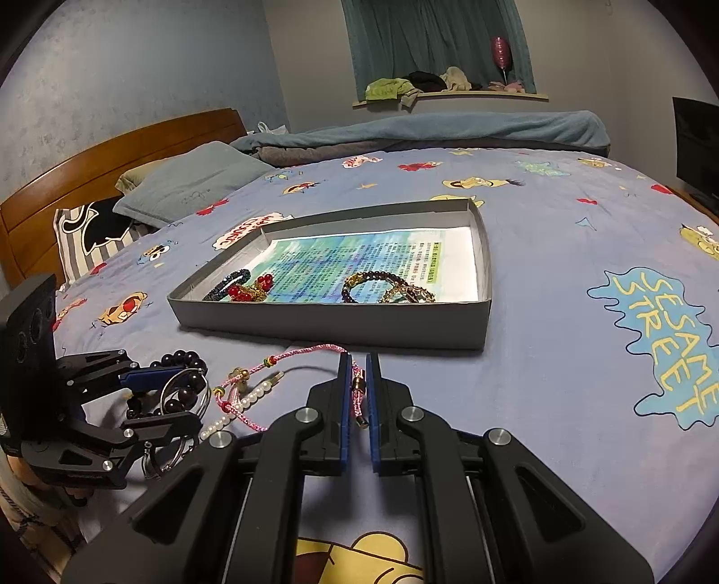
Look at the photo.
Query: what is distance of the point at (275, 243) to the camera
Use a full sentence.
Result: The camera sees the point at (275, 243) at a depth of 38.2 centimeters.
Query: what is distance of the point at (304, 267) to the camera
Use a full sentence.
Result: The camera sees the point at (304, 267) at a depth of 29.9 centimeters.
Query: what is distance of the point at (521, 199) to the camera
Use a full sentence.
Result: The camera sees the point at (521, 199) at a depth of 34.9 centimeters.
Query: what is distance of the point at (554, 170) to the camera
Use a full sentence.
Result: The camera sees the point at (554, 170) at a depth of 48.2 centimeters.
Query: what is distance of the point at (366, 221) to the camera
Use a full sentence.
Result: The camera sees the point at (366, 221) at a depth of 32.9 centimeters.
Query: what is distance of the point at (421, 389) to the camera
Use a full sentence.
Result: The camera sees the point at (421, 389) at a depth of 13.9 centimeters.
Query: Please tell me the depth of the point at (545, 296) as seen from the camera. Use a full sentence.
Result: The distance between the camera and the point at (545, 296) comes out to 16.9 centimeters.
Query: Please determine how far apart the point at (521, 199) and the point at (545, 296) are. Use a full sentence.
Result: A string stretched from the point at (521, 199) to the point at (545, 296) would measure 25.7 centimeters.
